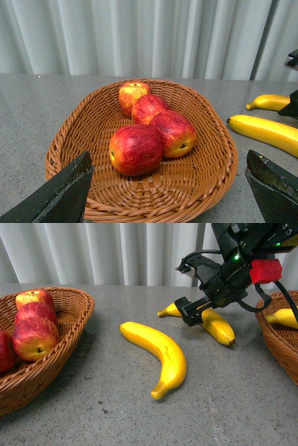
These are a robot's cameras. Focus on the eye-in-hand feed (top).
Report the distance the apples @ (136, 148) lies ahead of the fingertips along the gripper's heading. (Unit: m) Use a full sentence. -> The remaining forward travel before the fingers are even with the apples @ (136, 148) is 0.100 m.
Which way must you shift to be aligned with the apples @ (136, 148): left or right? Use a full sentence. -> The lateral correction needed for the apples @ (136, 148) is to the left.
